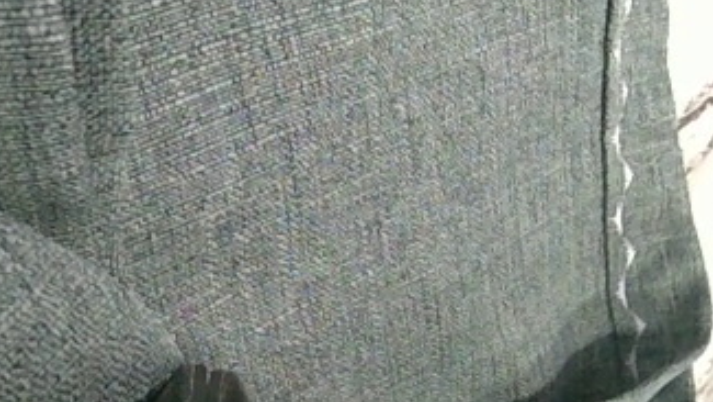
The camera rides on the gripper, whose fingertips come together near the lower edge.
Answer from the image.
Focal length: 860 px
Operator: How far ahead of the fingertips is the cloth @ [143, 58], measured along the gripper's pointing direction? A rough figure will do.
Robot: The along-axis distance from the fingertips to the cloth works out to 3 cm.
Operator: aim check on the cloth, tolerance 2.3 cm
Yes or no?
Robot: no
